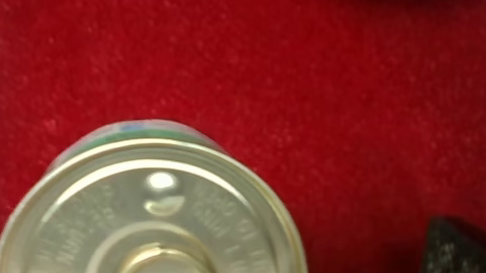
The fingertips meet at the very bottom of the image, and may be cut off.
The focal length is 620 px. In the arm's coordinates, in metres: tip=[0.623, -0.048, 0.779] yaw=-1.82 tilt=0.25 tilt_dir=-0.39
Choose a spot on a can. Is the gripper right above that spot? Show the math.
Can: at (148, 245)
Going straight down, the gripper lands at: (180, 245)
Gap right in the image: about -0.007 m
Gap up in the image: about 0.000 m
Image right, in the arm's axes = (cos(yaw), sin(yaw)) = (cos(-1.82), sin(-1.82)) = (-0.247, -0.969)
Image up, in the arm's axes = (-sin(yaw), cos(yaw)) = (0.969, -0.247)
Move = gap right * image right + gap up * image up = -0.007 * (-0.247, -0.969) + 0.000 * (0.969, -0.247) = (0.002, 0.007) m
Goal = tip + move = (0.623, -0.048) + (0.002, 0.007) = (0.625, -0.041) m
Distance to move = sqrt(0.002^2 + 0.007^2) = 0.007 m
Lined up (within 0.02 m)? 0.007 < 0.02, so yes
